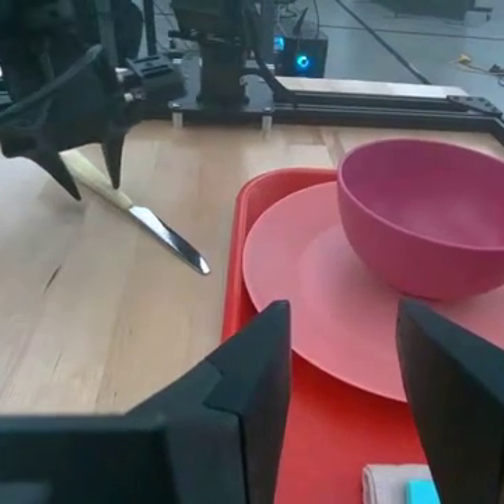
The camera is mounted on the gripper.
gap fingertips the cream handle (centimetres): 38
